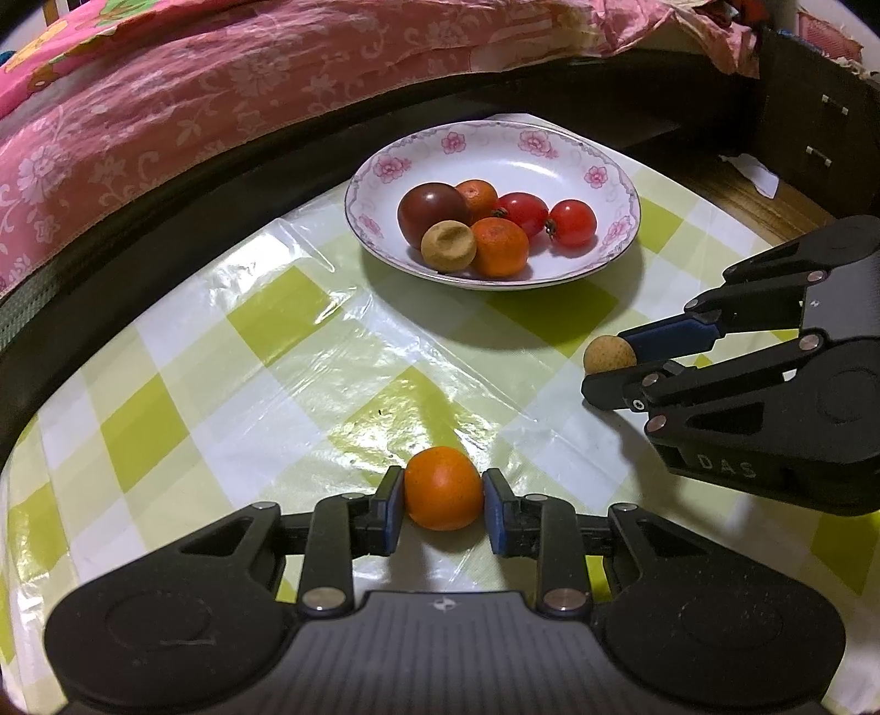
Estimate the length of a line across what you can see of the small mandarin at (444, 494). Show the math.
True span ~ 3.2 cm
Edges: (444, 446), (444, 531)
Apparent span = 531 - 446 = 85 px
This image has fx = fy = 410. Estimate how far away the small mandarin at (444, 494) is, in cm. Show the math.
Depth = focal length * true span / apparent span = 410 * 3.2 / 85 = 15.4 cm
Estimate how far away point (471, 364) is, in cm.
20.1
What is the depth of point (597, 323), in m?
0.209
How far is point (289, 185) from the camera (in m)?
0.260
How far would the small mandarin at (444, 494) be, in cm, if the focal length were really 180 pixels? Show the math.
Depth = focal length * true span / apparent span = 180 * 3.2 / 85 = 6.8 cm
